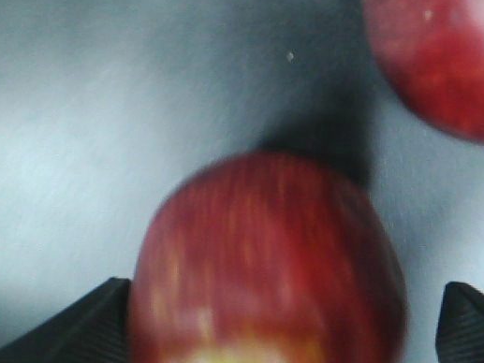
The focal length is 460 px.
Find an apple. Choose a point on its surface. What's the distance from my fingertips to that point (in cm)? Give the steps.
Where the fingertips would meet: pixel (292, 312), depth ≈ 12.0 cm
Apple: pixel (267, 307), depth ≈ 8.9 cm
Forward = object depth - fingertip depth = 8.9 - 12.0 = -3.1 cm
Right of the fingertips ≈ -0.5 cm
Down from the fingertips ≈ -0.9 cm
Straight-line distance = √(forward² + right² + down²) = √((-3.1)² + (-0.5)² + (-0.9)²) = 3.3 cm
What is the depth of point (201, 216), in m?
0.103
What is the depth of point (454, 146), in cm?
14.1
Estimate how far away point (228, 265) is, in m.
0.094
